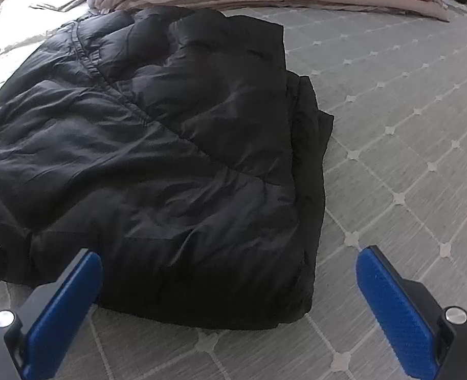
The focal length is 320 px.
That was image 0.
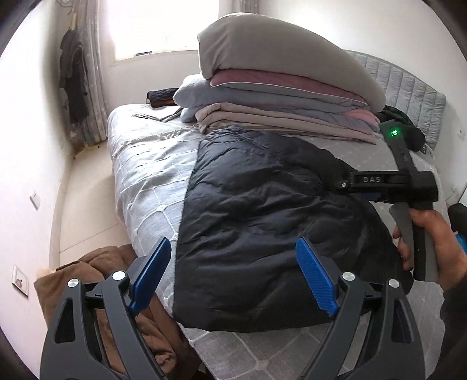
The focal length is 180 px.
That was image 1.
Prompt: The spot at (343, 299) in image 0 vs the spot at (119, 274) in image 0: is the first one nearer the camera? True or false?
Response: False.

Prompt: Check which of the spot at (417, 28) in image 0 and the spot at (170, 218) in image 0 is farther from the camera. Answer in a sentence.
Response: I'd go with the spot at (417, 28) in image 0.

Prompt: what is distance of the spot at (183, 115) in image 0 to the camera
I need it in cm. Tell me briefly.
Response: 26.1 cm or so.

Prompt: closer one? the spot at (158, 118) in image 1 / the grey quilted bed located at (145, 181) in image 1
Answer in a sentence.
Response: The grey quilted bed located at (145, 181) in image 1 is closer.

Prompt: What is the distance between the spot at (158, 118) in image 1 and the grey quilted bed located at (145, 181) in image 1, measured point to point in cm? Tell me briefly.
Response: roughly 56.7 cm

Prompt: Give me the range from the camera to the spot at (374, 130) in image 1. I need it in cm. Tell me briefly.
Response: Close to 71.8 cm.

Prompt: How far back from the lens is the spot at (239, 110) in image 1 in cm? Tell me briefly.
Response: 62.4 cm, roughly.

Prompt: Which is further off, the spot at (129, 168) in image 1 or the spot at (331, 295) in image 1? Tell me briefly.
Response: The spot at (129, 168) in image 1.

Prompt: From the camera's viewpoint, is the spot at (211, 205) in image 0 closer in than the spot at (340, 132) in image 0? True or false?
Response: True.

